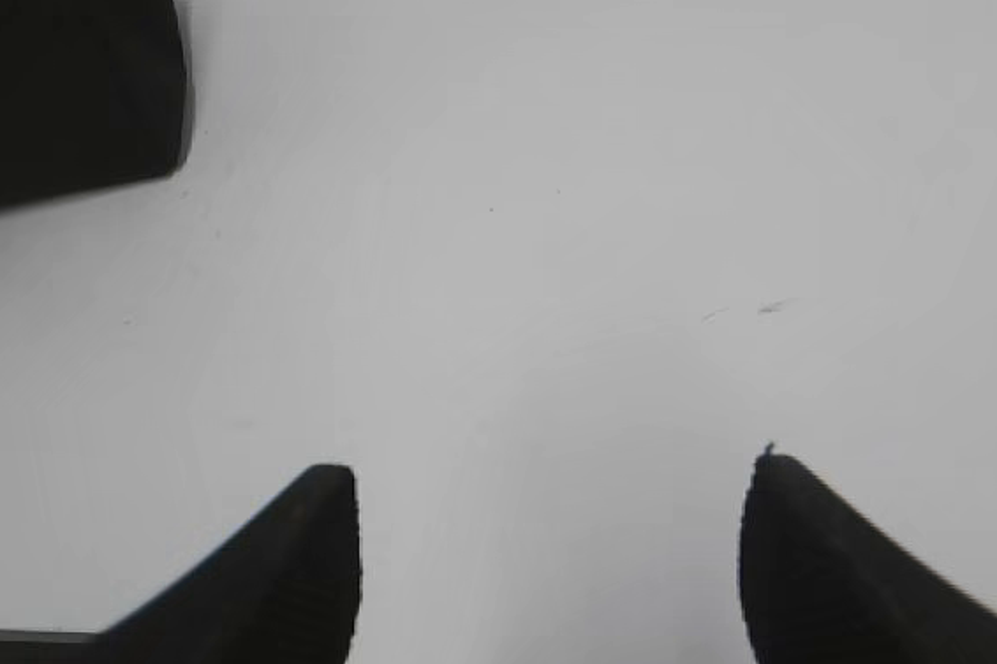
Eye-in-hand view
### Distance from the jaw tips to the bag near (76, 74) along the approach axis? (Unit: meters)
~0.308 m

### Does the bag near (76, 74) sit on the left-hand side of the gripper in this picture?
yes

### Should the gripper go up or down in the onboard camera view so it's aimed squarely at the bag near (76, 74)?
up

